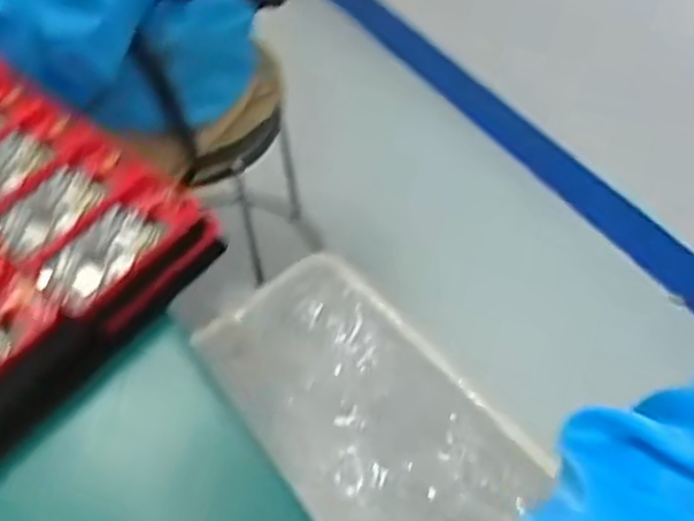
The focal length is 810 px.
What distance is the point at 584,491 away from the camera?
32.1cm

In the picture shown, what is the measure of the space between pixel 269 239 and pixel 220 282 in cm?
65.6

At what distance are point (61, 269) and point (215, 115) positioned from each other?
1.691 feet

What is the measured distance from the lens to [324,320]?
1017mm

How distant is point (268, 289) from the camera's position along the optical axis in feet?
3.40

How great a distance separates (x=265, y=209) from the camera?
1653 millimetres

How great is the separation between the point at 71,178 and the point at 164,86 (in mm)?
375

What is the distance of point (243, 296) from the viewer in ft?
3.38

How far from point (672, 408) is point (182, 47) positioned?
30.81 inches

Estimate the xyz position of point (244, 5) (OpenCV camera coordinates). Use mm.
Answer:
(-134, -332, 1034)

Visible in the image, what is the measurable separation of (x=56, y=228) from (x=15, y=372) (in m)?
0.11

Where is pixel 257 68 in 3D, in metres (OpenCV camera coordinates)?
(-0.126, -0.271, 1.126)

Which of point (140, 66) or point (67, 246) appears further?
point (140, 66)

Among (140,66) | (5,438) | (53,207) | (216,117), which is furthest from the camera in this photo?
(216,117)

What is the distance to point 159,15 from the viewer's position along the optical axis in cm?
93.1

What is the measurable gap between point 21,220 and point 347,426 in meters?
0.49

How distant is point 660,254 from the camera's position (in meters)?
1.52

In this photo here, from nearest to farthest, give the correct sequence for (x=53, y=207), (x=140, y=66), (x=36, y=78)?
(x=53, y=207), (x=36, y=78), (x=140, y=66)

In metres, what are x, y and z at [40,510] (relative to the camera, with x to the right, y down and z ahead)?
(-0.207, 0.168, 0.550)

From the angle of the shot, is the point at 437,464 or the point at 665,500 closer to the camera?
the point at 665,500

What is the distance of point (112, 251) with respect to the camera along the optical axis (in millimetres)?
582

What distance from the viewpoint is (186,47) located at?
0.97 m

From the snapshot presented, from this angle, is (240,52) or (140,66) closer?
(140,66)
